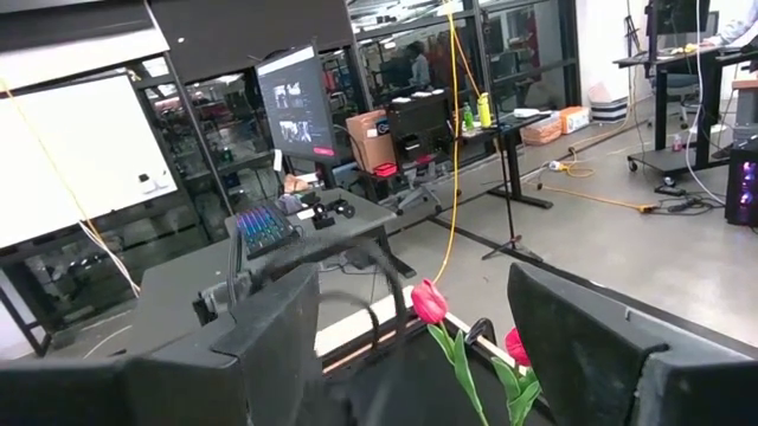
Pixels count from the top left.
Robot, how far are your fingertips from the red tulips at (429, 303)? The Euclidean distance from the gripper fingertips to the red tulips at (429, 303) is 337 mm.
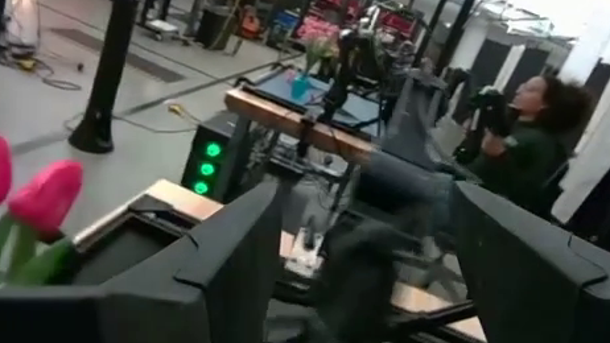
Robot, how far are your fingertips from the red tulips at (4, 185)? The Euclidean distance from the gripper fingertips to the red tulips at (4, 185) is 265 mm.
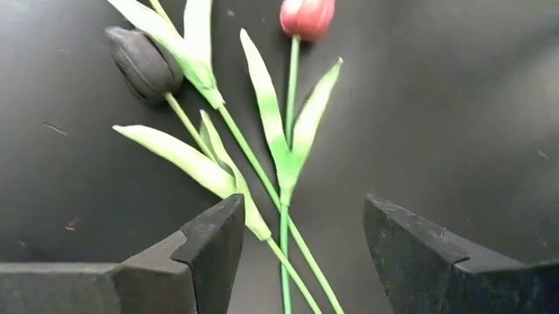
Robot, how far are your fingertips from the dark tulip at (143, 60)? The Euclidean distance from the gripper fingertips to the dark tulip at (143, 60) is 130 mm.
